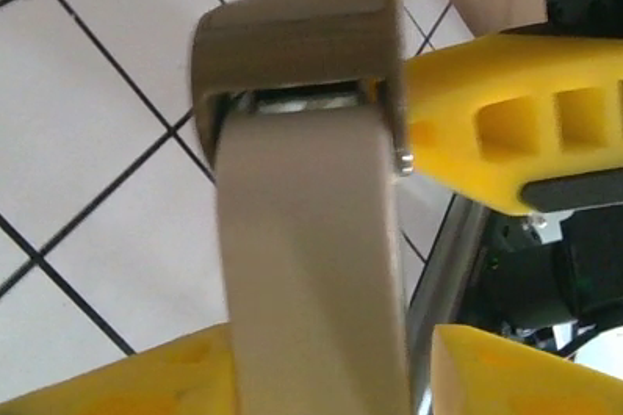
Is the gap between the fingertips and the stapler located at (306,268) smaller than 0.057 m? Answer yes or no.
Yes
